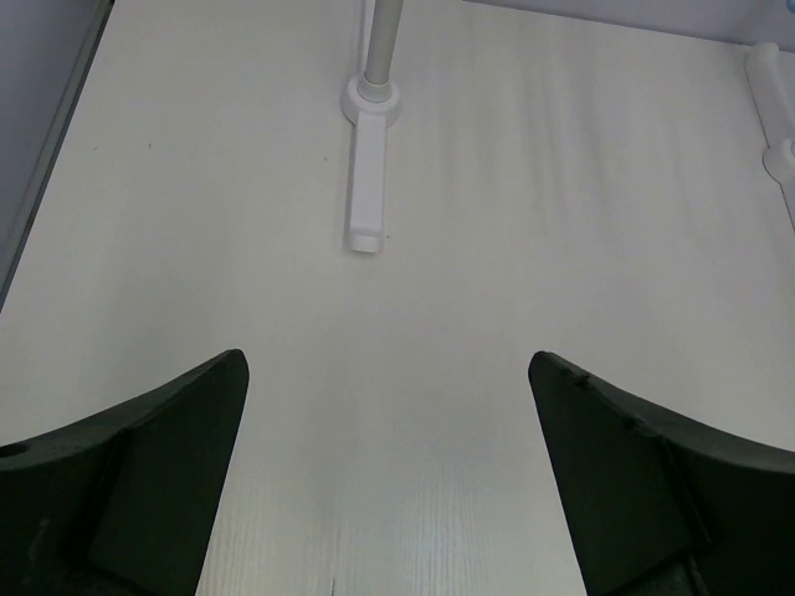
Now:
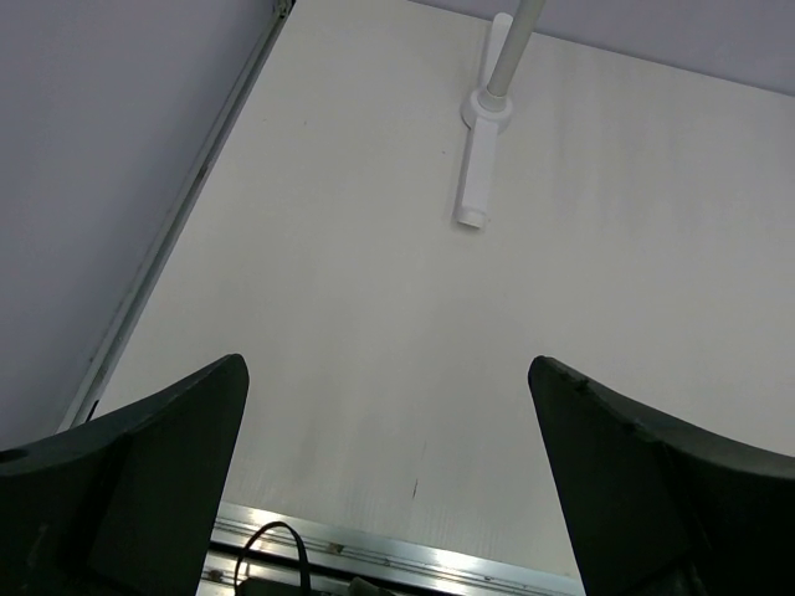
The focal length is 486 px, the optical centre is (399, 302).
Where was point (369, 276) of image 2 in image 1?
[249, 332]
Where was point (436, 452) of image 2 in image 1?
[352, 538]
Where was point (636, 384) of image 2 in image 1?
hidden
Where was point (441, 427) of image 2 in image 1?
[355, 506]
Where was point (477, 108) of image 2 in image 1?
[358, 101]
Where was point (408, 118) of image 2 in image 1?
[277, 121]
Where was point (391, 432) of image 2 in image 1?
[296, 525]
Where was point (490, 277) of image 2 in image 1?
[394, 308]
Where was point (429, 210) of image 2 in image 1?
[314, 235]
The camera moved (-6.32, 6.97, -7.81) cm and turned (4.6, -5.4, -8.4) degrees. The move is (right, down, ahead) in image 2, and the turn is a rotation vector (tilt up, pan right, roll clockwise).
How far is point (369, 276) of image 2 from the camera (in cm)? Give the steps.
Same point in image 1: (249, 332)
Lens distortion: small
With the camera's turn undone = (249, 332) rotated by (-4.6, 5.4, 8.4) degrees = (291, 351)
Shift in x = 291 - 369 = -78 px
Pixels from centre = 291 - 399 = -108 px
Depth = (focal length * move right - pixels from centre * move ahead) / shift = (486 * (-6.32) - (-108) * (-7.81)) / (-78) = (-3071.52 - 843.48) / (-78) = -3915 / (-78) = 50.2 cm
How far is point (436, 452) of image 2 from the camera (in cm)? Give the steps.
Same point in image 1: (352, 538)
Lens distortion: small
With the camera's turn undone = (352, 538) rotated by (-4.6, 5.4, 8.4) degrees = (359, 579)
Shift in y = 579 - 452 = 127 px
Pixels from centre = 579 - 302 = 277 px
Depth = (focal length * move down - pixels from centre * move ahead) / shift = (486 * 6.97 - 277 * (-7.81)) / 127 = (3387.42 - (-2163.37)) / 127 = 5550.79 / 127 = 43.7 cm
